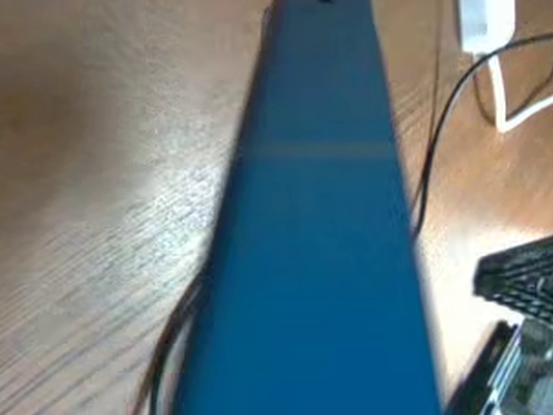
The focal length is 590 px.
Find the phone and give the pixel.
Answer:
(322, 244)

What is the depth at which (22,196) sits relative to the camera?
0.695 feet

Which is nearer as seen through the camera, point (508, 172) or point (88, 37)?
point (88, 37)

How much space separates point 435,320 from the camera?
0.498m

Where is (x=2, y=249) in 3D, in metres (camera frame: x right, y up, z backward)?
(-0.092, -0.014, -0.209)

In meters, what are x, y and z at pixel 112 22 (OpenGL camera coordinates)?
(-0.061, 0.069, -0.228)

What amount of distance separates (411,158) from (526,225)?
312 millimetres

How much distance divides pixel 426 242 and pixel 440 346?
11.3cm

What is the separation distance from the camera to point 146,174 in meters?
0.250

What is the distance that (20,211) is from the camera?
21.2 cm

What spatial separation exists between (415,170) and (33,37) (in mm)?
291

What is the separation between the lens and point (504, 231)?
609mm

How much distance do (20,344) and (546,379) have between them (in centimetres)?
17.9

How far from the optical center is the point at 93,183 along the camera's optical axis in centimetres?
23.2

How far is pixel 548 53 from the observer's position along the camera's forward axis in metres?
0.637

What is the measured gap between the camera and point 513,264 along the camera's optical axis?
23.2 cm

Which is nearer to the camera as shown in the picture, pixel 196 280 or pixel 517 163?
pixel 196 280

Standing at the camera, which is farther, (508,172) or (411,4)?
(508,172)
